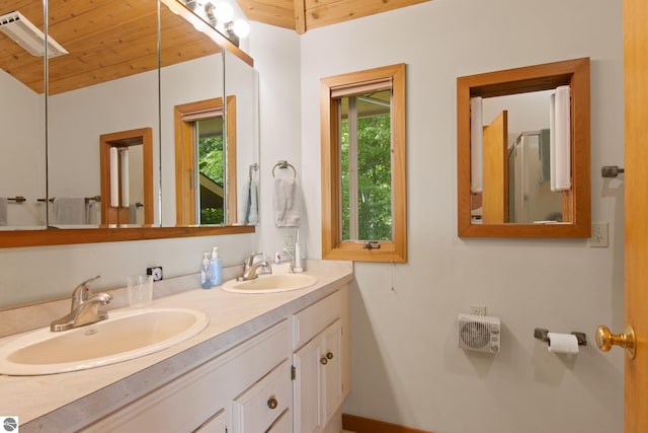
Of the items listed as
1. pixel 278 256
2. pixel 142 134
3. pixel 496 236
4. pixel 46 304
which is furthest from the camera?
pixel 278 256

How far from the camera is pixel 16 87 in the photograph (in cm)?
97

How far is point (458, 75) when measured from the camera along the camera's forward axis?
5.66 feet

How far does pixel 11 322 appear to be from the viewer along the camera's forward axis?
0.92 metres

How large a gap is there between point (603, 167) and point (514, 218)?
43 cm

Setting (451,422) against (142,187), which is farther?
(451,422)

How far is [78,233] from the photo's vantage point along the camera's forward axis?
112 cm

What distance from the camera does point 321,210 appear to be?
2021mm

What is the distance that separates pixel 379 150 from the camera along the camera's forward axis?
2021 mm

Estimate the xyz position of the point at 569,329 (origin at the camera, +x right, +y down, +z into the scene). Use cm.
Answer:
(121, 55, 155)

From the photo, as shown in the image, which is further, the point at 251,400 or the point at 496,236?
the point at 496,236

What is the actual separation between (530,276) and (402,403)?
39.6 inches

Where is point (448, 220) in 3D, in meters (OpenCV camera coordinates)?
(0.69, 0.02, 1.75)

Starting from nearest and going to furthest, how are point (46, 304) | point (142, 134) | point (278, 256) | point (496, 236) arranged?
1. point (46, 304)
2. point (142, 134)
3. point (496, 236)
4. point (278, 256)

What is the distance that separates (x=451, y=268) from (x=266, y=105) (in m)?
1.52

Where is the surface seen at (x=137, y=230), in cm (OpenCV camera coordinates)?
(-78, 6, 132)

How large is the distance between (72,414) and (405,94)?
1.89m

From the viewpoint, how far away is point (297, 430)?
131 centimetres

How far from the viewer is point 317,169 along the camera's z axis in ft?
6.69

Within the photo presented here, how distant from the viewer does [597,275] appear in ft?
4.97

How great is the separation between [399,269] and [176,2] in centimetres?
180

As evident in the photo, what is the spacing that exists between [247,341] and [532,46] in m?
1.90

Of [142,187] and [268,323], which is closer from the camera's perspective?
[268,323]
